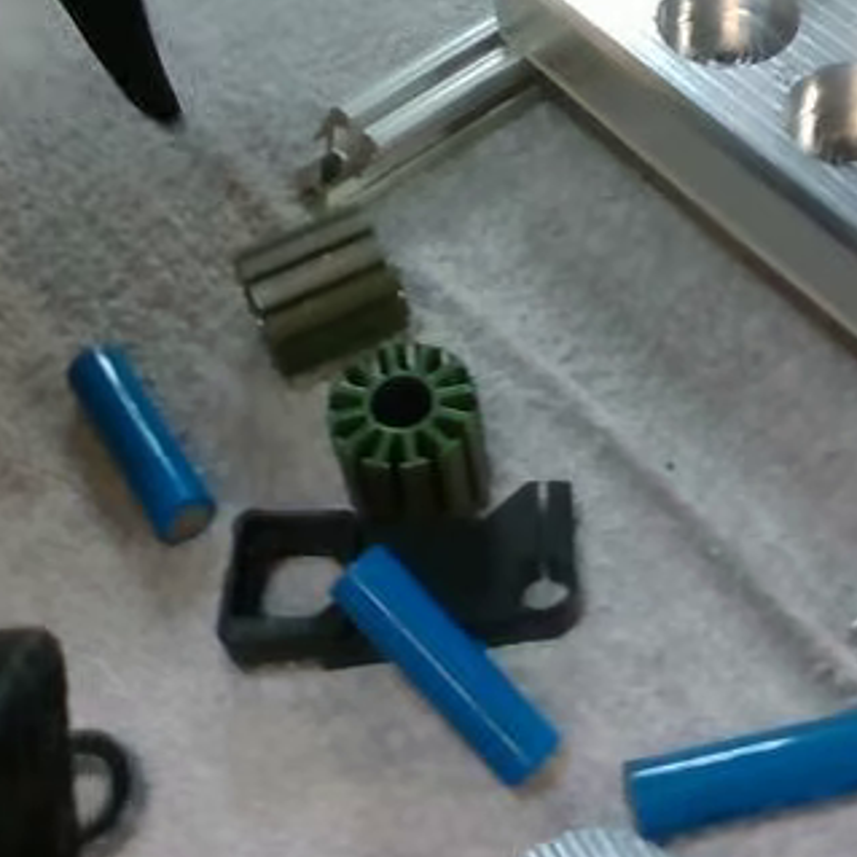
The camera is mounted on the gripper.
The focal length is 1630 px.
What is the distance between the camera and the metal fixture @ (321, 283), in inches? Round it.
It's 18in away.

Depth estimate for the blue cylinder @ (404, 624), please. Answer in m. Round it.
It's about 0.40m away.

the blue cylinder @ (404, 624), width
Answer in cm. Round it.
2cm or so.

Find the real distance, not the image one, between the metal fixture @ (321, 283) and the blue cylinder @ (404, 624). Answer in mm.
Somewhere around 106mm.

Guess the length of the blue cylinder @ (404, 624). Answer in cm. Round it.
It comes to about 7cm.

